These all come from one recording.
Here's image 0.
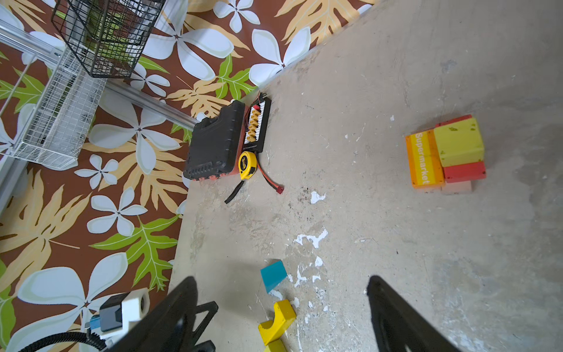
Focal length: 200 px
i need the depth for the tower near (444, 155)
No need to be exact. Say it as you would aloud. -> eighteen centimetres
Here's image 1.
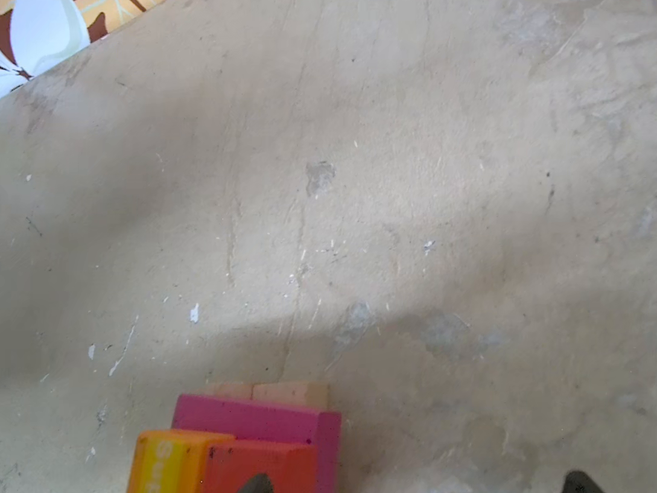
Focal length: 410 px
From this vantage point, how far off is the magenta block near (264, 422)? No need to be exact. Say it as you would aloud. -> fourteen centimetres
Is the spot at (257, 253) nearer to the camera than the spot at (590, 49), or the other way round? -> the spot at (590, 49)
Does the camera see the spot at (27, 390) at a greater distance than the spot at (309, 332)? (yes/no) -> yes
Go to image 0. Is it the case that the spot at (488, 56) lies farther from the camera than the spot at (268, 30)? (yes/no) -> no
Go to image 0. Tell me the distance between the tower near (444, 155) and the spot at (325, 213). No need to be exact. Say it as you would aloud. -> eighteen centimetres
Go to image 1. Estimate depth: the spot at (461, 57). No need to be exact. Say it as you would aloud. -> seventeen centimetres
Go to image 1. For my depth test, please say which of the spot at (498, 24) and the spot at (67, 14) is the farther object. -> the spot at (67, 14)
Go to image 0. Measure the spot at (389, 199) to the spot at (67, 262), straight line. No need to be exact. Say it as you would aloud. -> seventy-seven centimetres
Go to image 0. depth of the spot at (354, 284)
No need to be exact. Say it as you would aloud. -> twenty-seven centimetres
